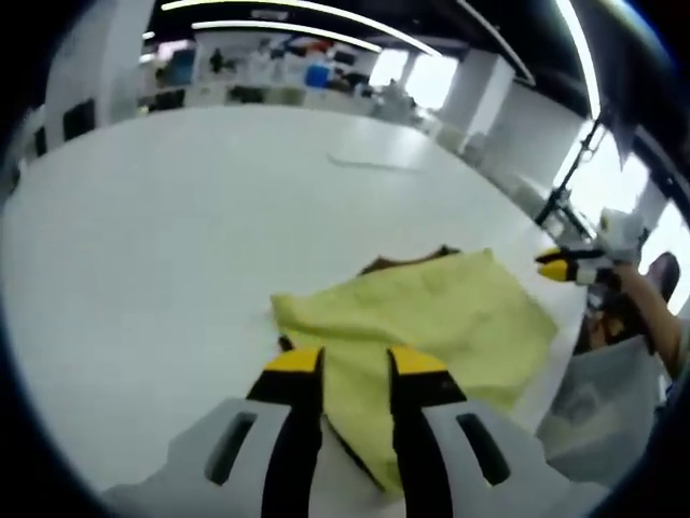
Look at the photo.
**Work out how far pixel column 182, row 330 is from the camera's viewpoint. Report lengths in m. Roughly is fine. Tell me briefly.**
Pixel column 182, row 330 sits 0.14 m from the camera.

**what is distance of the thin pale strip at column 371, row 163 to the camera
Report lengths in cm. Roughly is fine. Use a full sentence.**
Relative to the camera, the thin pale strip at column 371, row 163 sits at a depth of 51 cm.

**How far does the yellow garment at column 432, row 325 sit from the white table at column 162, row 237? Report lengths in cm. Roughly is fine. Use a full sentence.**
The yellow garment at column 432, row 325 lies at a distance from the white table at column 162, row 237 of about 32 cm.

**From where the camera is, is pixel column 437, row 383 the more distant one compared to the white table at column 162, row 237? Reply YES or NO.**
NO

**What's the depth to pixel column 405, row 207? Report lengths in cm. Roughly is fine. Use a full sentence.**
Looking through the camera, pixel column 405, row 207 is about 40 cm away.

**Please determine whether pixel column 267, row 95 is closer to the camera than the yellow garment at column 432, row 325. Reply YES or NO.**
NO

